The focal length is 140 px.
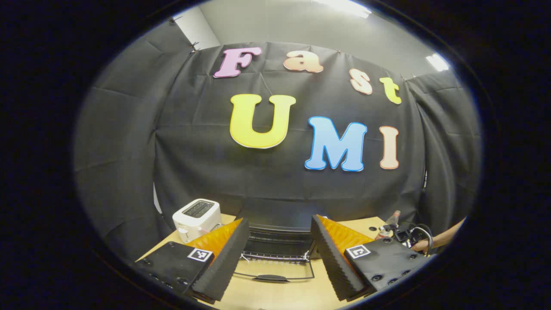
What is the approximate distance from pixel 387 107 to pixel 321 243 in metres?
1.099

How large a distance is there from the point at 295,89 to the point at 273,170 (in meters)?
0.540

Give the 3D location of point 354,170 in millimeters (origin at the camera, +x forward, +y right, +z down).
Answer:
(691, 450, 81)

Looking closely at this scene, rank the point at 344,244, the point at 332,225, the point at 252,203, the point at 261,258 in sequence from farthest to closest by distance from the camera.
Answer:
the point at 252,203 → the point at 261,258 → the point at 332,225 → the point at 344,244

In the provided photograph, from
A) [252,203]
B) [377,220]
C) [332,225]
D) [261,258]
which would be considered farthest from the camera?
[377,220]

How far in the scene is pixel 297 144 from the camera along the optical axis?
0.697 m

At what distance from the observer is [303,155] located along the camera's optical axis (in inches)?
27.49

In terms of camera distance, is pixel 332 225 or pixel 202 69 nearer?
pixel 332 225

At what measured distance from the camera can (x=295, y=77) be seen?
2.295ft

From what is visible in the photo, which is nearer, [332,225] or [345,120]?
[332,225]

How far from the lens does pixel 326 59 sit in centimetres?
67.5

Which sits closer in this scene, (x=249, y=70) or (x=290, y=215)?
(x=290, y=215)

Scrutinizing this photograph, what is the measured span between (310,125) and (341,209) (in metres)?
0.577

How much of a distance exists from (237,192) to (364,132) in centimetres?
83.1

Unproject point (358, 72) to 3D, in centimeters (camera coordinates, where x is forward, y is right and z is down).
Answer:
(67.9, 60.9, -71.8)

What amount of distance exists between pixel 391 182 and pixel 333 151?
545 millimetres

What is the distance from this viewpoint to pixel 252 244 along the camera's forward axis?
44.9 centimetres

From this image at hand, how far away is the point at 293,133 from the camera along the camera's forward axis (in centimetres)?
69.6

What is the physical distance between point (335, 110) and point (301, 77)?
0.312 meters

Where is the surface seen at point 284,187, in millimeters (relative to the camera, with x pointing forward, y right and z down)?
(691, 45, 171)

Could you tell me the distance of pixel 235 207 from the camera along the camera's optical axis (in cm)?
70.0

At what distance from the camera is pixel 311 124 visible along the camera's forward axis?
0.692 meters

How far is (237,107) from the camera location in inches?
27.17
